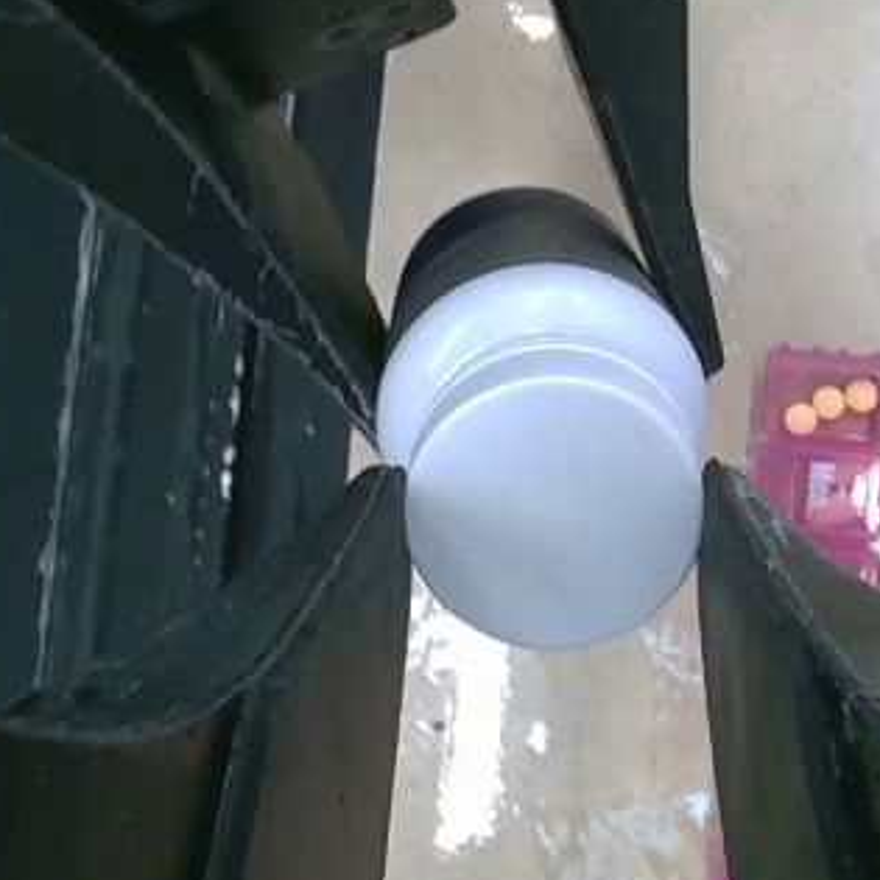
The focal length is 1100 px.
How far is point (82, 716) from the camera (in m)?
0.066
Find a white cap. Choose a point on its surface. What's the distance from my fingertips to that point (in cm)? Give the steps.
Where the fingertips would meet: pixel (556, 490), depth: about 14.9 cm
White cap: pixel (540, 398), depth: about 13.5 cm
Forward = object depth - fingertip depth = 13.5 - 14.9 = -1.4 cm
Right of the fingertips: about -0.2 cm
Down from the fingertips: about -1.3 cm
Total distance = sqrt(forward^2 + right^2 + down^2) = sqrt((-1.4)^2 + (-0.2)^2 + (-1.3)^2) = 1.9 cm
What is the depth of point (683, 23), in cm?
15.6
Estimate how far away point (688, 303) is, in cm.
18.6
